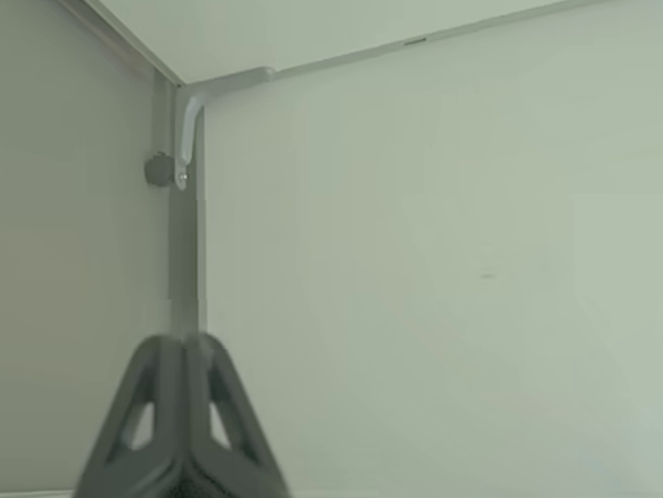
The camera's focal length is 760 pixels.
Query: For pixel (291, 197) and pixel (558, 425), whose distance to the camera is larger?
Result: pixel (291, 197)
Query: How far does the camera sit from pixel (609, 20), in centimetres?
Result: 99.0
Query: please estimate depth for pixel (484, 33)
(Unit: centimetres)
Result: 103.3
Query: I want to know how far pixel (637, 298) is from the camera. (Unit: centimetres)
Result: 89.6
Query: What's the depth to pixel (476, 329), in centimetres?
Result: 93.8
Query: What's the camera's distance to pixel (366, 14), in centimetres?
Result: 101.8
